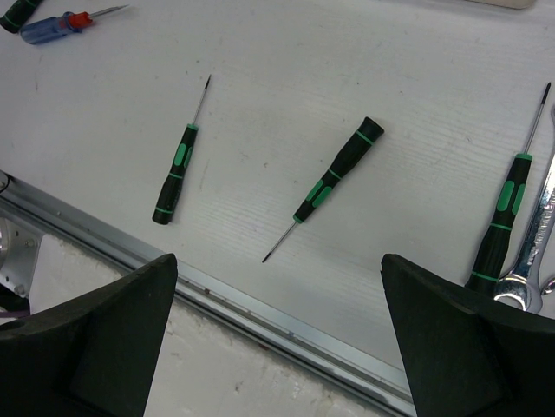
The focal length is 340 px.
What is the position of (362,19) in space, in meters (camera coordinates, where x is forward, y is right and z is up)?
(0.265, 0.064, 0.150)

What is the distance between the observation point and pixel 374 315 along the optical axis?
10.39 inches

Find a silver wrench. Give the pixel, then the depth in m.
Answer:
(531,248), 0.225 m

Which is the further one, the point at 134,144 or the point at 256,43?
the point at 134,144

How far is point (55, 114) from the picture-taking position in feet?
1.293

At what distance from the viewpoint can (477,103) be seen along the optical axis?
0.777ft

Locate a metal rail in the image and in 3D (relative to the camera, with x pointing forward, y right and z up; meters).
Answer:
(260, 304), at (0.300, -0.019, -0.082)

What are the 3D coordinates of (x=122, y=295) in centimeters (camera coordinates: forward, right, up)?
(10.0, -4.7, -2.5)

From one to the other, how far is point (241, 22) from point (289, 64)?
0.064 m

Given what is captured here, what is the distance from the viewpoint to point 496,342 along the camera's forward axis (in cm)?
7.0

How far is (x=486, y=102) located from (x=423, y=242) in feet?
0.351

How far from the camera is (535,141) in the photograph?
22.5cm

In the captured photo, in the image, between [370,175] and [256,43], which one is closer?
[370,175]

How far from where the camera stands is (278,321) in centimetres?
29.4

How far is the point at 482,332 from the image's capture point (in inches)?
2.96

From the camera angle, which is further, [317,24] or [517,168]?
[317,24]

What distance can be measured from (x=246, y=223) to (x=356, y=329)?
0.417 feet

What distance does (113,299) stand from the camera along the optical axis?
0.313 feet

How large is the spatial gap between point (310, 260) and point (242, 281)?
0.221 ft
